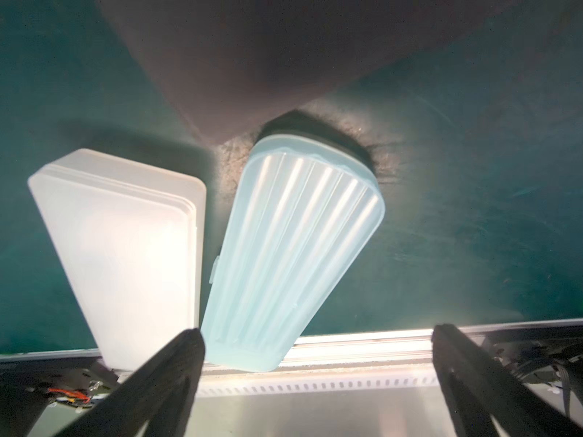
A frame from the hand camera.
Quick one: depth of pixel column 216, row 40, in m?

0.080 m.

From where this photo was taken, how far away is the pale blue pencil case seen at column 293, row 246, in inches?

5.5 in.

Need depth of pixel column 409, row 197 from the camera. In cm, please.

13.9 cm.

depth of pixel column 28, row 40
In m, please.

0.107 m.

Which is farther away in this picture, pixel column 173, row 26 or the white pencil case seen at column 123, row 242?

The white pencil case seen at column 123, row 242.

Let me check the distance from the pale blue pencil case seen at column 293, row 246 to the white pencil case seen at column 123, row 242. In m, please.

0.091 m.

